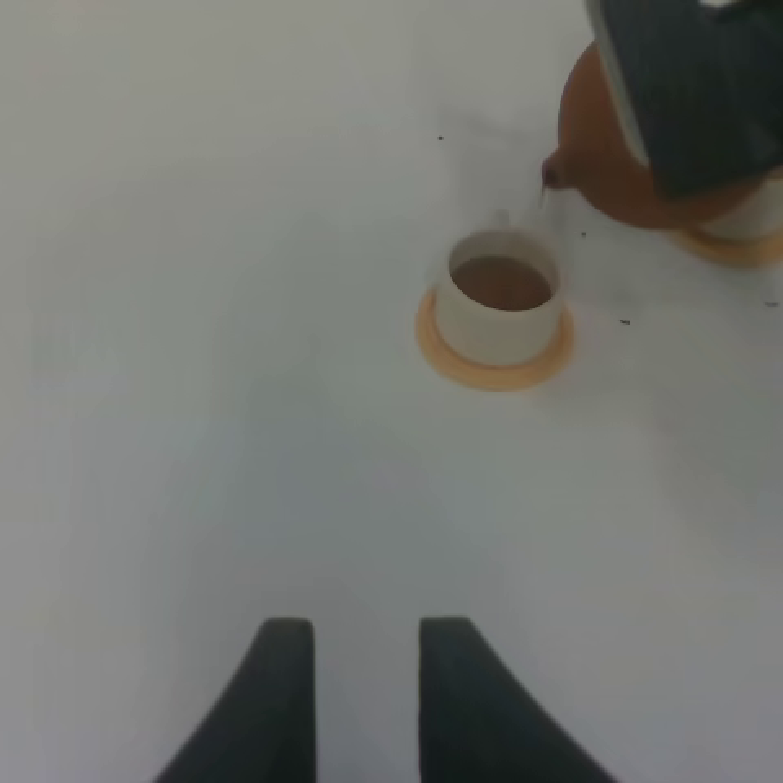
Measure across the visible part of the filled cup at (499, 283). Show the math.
Actual size ≈ 5.3 cm
Endpoints: (499, 230), (499, 366)
Size in the image = 366 − 230 = 136 px
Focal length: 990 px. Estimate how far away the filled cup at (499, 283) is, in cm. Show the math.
Distance = focal length × actual size ÷ size in the image = 990 × 5.3 ÷ 136 = 38.6 cm
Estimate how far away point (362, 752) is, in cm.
30.9
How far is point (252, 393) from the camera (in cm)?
39.0
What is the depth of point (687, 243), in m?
0.433
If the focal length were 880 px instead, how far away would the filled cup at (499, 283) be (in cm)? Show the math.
Distance = focal length × actual size ÷ size in the image = 880 × 5.3 ÷ 136 = 34.3 cm
